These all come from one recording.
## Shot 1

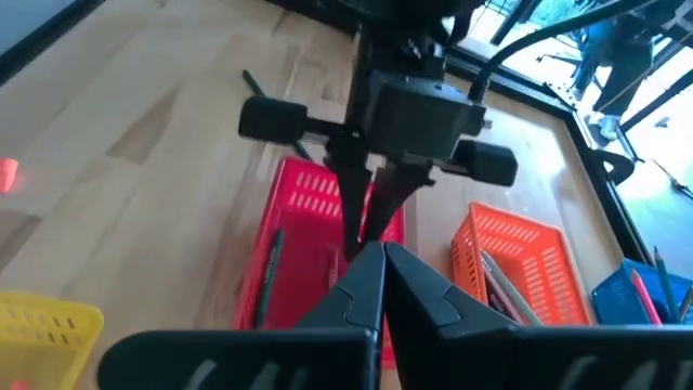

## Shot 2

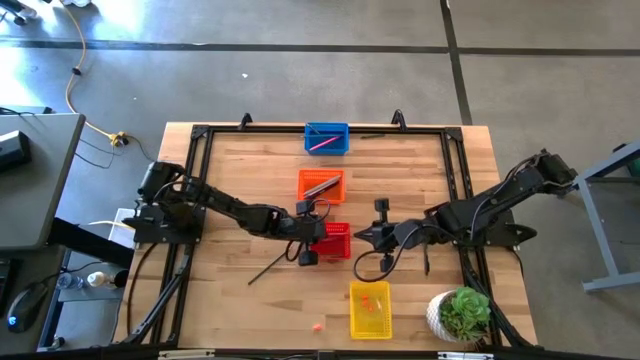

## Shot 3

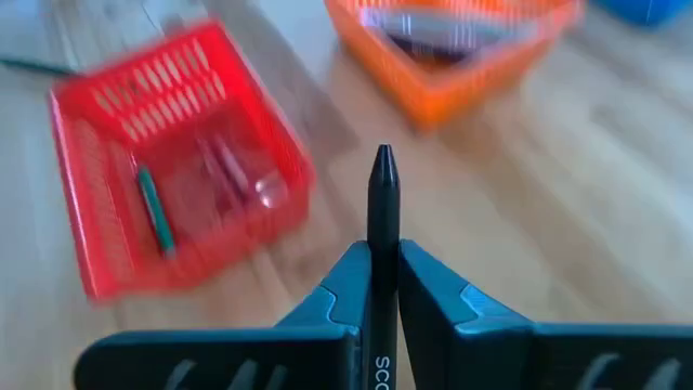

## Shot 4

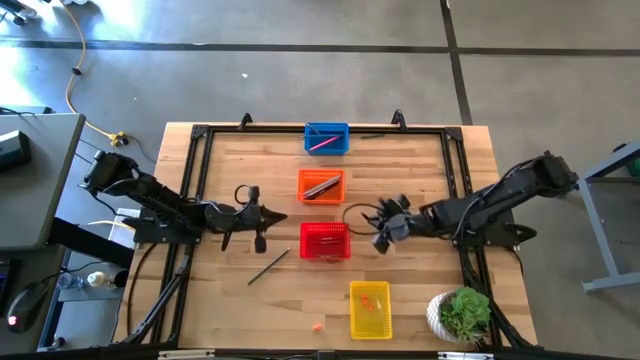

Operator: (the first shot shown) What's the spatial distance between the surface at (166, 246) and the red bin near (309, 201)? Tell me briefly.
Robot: 12.2 cm
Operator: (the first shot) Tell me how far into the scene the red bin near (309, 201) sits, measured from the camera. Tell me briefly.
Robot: Roughly 32.3 cm.
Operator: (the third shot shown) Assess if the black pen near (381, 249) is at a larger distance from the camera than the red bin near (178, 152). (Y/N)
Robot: N
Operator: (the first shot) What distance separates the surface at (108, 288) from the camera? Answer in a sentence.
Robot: I'd say 24.1 cm.
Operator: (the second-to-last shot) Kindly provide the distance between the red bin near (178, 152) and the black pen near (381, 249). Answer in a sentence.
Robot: It comes to 20.7 cm.
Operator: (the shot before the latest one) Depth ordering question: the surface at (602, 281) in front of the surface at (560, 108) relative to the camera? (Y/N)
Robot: Y
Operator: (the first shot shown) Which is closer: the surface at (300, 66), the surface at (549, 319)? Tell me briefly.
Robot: Closer: the surface at (549, 319)
